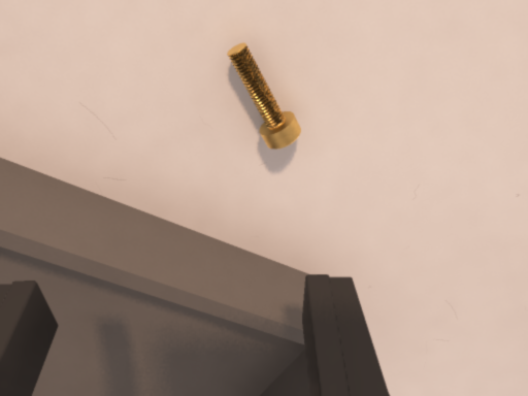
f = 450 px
quick check: the bolt at pixel (275, 121) left or right of the tool tip right
How far does the hand have to reach forward to get level with point (380, 353), in centimeters? 4.7
How far in front of the end effector tip, along its axis, is point (505, 102), in centimeters? 5.2
